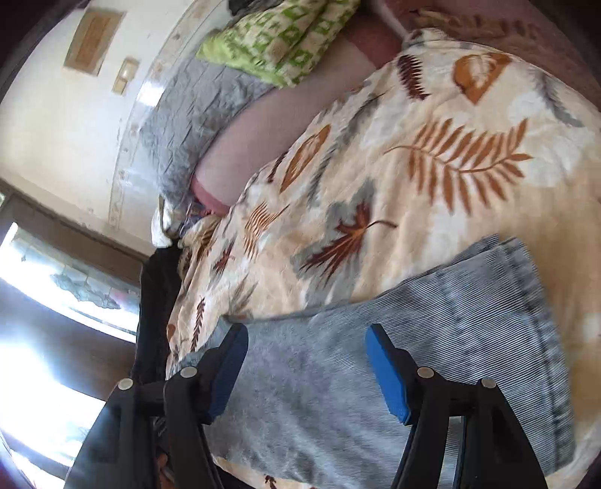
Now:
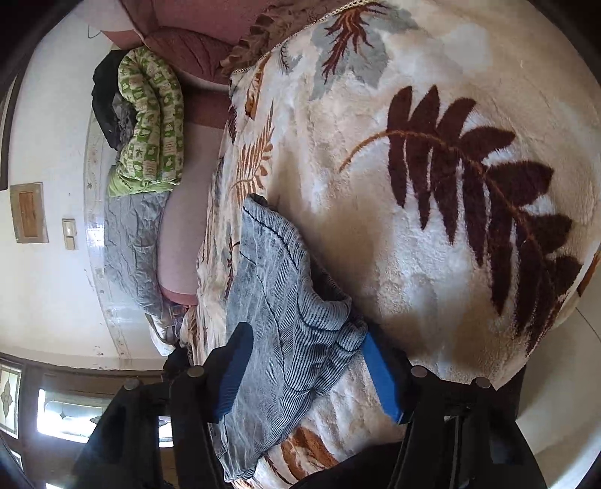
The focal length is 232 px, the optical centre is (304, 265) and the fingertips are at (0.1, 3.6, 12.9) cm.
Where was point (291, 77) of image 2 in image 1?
[565, 131]
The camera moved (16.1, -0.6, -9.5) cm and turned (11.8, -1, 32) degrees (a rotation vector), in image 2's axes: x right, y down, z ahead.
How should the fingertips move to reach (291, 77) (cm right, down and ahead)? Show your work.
In image 1: (565, 131)
Lens distortion: too large to triangulate
Depth by eye ≈ 19.8 cm
Right of the camera ≈ -1.5 cm
Down from the camera ≈ -21.3 cm
Offset = (right, down, depth) - fingertips = (-1.5, -21.3, 19.8) - (0.1, 3.6, 12.9) = (-1.6, -24.9, 6.9) cm
If I closed now, would that point be between the fingertips? no
